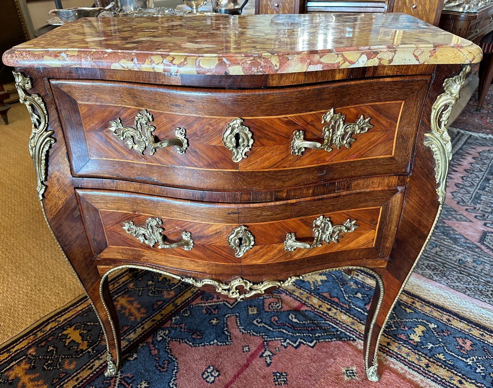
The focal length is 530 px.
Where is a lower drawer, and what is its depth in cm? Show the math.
Position in the image: (241, 231)
Edges: (88, 231), (394, 231)
Apparent span = 394 - 88 = 306 px
Actual span ≈ 63.1 cm
Depth = focal length × actual span / apparent span = 530 × 63.1 / 306 = 109.3 cm
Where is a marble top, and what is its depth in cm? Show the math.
Position in the image: (244, 44)
Edges: (3, 58), (468, 41)
Apparent span = √((468 - 3)² + (58 - 41)²) = 465 px
Actual span ≈ 83.1 cm
Depth = focal length × actual span / apparent span = 530 × 83.1 / 465 = 94.7 cm
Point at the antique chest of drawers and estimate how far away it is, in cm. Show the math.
Position in the image: (241, 148)
Edges: (31, 152), (448, 148)
Apparent span = √((448 - 31)² + (152 - 148)²) = 417 px
Actual span ≈ 80.0 cm
Depth = focal length × actual span / apparent span = 530 × 80.0 / 417 = 101.7 cm
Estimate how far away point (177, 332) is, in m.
1.506
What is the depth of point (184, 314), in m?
1.571
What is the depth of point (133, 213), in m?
1.083
